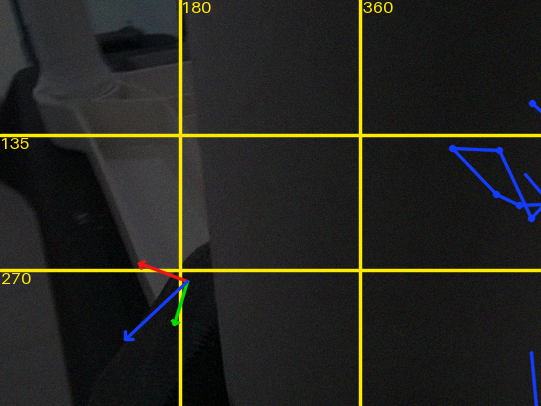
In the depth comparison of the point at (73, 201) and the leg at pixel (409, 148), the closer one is the leg at pixel (409, 148).
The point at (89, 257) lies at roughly 10.3 inches from the camera.
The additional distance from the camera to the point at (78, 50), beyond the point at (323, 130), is 11.7 inches.
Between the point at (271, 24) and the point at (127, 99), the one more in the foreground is the point at (271, 24).
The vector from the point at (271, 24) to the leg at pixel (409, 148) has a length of 0.6 inches.
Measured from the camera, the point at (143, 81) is 13.3 inches away.
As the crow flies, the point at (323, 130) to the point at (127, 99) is 12.1 inches.
